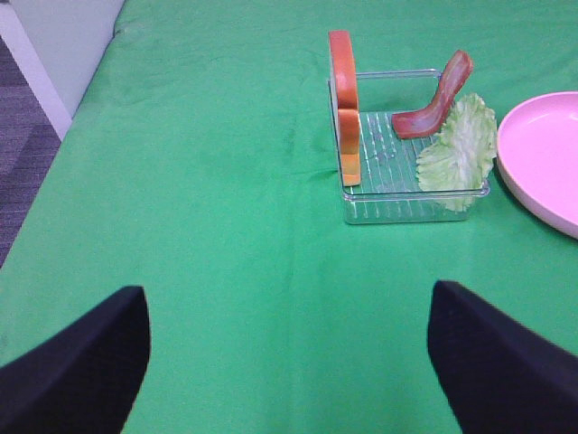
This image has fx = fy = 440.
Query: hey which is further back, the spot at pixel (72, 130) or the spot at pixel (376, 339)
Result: The spot at pixel (72, 130) is further away.
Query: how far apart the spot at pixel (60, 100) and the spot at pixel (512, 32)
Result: Somewhere around 63 cm.
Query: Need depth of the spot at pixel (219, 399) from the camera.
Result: The spot at pixel (219, 399) sits about 34 cm away.
